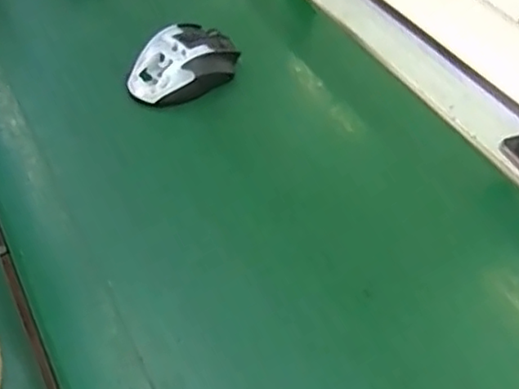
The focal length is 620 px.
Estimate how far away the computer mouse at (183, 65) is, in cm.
58.1
